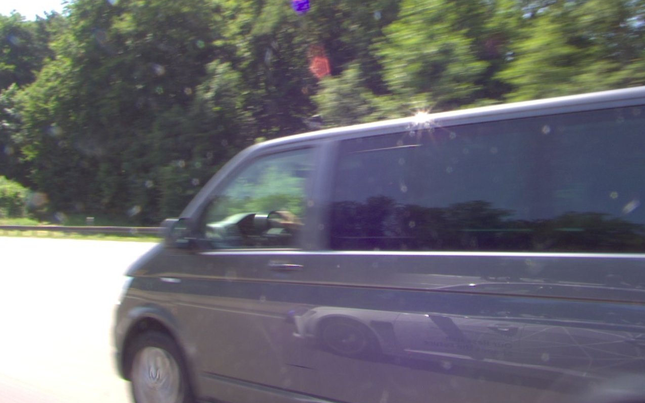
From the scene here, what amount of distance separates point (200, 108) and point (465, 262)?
139ft

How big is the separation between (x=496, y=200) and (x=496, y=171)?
0.41ft

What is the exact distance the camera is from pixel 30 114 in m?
55.2

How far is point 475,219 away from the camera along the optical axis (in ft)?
6.94

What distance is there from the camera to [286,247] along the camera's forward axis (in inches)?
98.9

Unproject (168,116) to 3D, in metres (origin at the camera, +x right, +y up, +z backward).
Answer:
(-13.28, 7.11, -44.49)

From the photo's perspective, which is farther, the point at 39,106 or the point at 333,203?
the point at 39,106

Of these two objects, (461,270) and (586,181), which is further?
(461,270)

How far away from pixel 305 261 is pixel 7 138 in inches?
2826

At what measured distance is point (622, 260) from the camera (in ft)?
5.81

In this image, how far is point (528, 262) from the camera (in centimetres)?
194

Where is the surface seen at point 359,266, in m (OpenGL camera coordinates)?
(0.19, -0.31, -2.45)

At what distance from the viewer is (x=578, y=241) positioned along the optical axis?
1802mm

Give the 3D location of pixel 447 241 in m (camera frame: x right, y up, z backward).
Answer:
(0.55, -0.17, -2.15)

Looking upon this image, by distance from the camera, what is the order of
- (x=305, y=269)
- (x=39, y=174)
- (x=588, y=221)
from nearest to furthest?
(x=588, y=221), (x=305, y=269), (x=39, y=174)

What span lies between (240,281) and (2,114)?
7810cm

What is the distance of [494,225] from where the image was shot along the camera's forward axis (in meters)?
2.05

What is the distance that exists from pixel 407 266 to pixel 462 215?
13.4 inches

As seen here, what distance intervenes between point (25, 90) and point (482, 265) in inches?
3111

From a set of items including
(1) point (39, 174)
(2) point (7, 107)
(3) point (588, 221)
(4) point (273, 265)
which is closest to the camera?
(3) point (588, 221)

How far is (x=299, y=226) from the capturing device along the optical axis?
8.17 feet

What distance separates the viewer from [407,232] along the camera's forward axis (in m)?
2.91

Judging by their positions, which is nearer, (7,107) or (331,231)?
(331,231)
